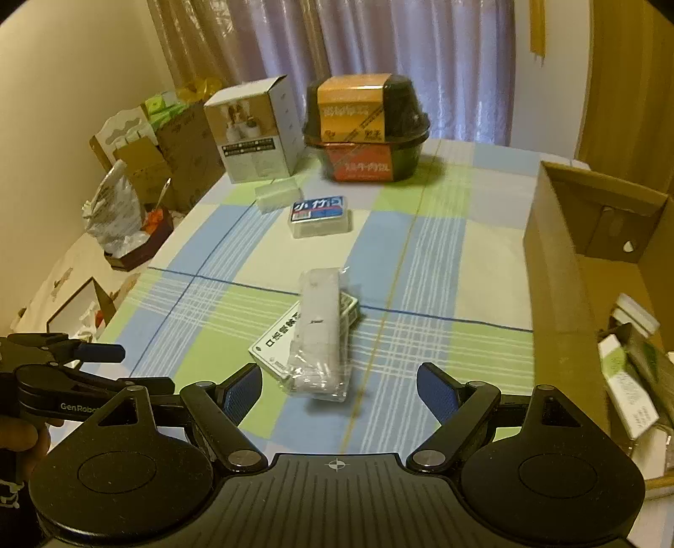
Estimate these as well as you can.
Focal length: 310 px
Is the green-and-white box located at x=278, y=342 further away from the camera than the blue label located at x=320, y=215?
No
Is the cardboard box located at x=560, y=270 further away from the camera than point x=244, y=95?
No
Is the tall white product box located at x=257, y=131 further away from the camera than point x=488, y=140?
No
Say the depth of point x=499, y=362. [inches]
11.1
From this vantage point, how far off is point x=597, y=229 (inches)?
11.8
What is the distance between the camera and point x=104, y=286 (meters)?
0.924
